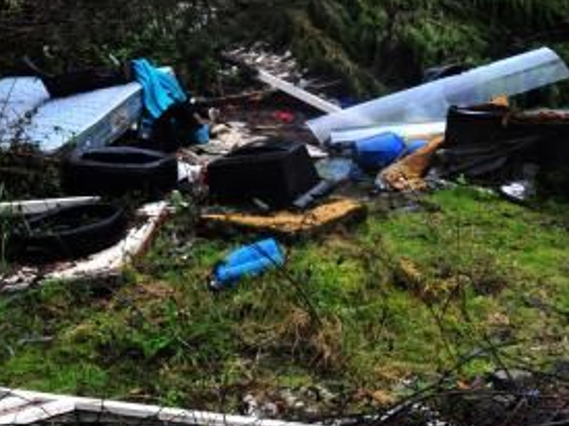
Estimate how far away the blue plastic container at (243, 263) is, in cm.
445.7
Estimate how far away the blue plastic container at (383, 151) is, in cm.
627.0
